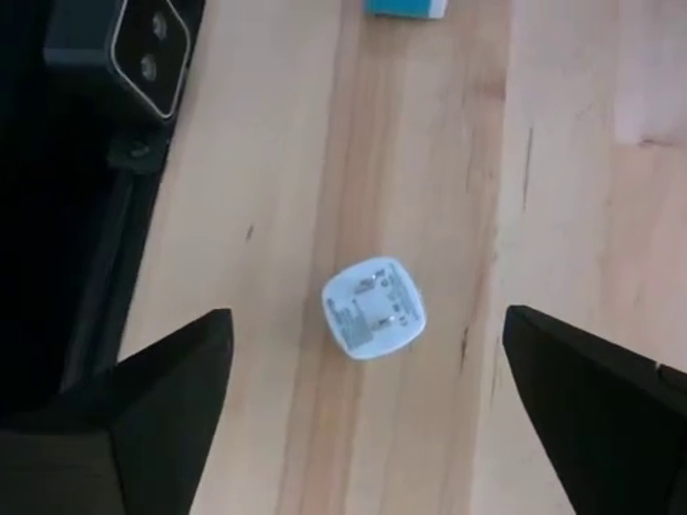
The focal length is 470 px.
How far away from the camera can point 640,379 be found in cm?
7.0

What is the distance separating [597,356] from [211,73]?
189 millimetres

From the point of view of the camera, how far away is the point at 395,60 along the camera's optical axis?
20.2cm

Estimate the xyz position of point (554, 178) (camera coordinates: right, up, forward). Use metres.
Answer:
(0.086, 0.032, 0.189)

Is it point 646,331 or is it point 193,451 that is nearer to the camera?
point 193,451

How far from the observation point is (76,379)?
178mm

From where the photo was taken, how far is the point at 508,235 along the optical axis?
0.185 metres

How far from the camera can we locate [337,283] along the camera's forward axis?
0.496 feet

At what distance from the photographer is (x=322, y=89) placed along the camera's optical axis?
0.201 m

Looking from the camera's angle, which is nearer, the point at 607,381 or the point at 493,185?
the point at 607,381

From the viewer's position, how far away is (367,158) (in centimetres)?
19.3

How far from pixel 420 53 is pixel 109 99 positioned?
0.419 ft

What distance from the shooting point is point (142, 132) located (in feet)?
0.640

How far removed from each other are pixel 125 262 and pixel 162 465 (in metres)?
0.135

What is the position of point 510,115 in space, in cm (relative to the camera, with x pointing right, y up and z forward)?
(7.0, 6.0, 19.5)

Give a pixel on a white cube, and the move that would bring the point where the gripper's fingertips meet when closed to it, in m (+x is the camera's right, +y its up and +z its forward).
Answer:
(375,306), offset (0.001, 0.003, 0.038)

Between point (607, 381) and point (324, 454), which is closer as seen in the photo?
point (607, 381)
